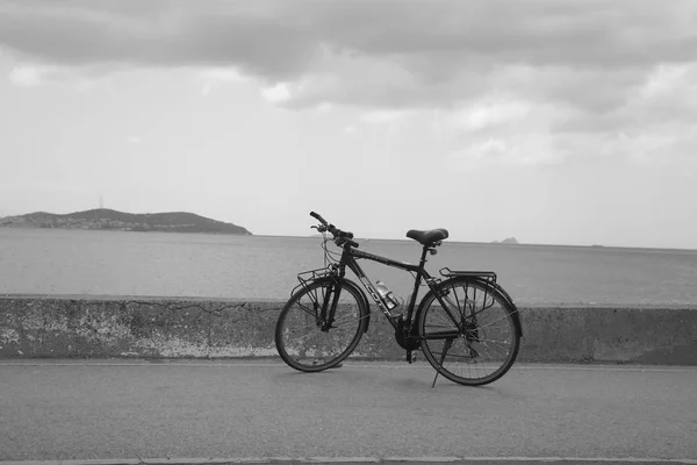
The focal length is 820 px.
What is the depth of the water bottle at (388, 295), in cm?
652.0
